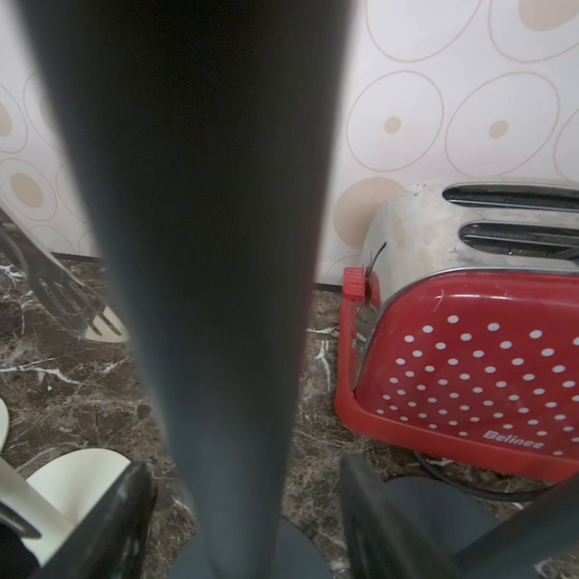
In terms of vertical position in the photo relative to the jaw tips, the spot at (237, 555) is further down.
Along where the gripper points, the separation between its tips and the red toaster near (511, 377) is 119 mm.
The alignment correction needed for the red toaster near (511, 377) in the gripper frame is 187 mm to the right and 68 mm down.
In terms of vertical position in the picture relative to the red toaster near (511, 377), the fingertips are further down.
